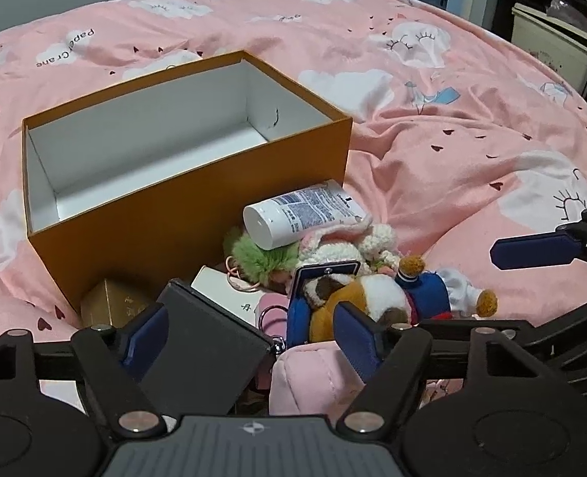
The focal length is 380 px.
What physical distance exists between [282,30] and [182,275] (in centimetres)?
44.3

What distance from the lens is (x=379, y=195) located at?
0.433 metres

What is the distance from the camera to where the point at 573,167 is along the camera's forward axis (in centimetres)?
32.4

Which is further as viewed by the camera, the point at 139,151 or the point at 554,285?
the point at 139,151

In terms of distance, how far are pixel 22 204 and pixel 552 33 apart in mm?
2363

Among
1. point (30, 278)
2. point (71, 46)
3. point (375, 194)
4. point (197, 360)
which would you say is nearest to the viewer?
point (197, 360)

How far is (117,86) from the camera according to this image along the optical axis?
1.282 ft

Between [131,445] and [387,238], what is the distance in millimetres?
306

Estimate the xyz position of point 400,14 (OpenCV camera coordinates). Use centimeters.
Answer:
(33.2, -64.6, 95.5)

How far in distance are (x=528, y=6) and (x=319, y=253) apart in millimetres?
2356

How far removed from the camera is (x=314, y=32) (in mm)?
591

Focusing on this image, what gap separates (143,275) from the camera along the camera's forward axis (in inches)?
12.61

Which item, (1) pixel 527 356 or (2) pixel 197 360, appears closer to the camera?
(1) pixel 527 356

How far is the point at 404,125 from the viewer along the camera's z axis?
43.0 centimetres

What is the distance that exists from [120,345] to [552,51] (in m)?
2.364

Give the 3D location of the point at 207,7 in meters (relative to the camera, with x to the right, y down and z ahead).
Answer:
(-0.243, -0.687, 0.972)

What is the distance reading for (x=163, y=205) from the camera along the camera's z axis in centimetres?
28.4

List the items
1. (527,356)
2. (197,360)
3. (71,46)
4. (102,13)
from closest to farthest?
1. (527,356)
2. (197,360)
3. (71,46)
4. (102,13)

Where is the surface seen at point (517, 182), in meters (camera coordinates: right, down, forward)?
(0.225, -0.052, 0.332)

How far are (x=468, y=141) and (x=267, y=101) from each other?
0.251 meters

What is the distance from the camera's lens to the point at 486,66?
66.6 cm

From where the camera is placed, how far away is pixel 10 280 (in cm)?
32.1

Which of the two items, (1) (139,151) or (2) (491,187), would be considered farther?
(1) (139,151)
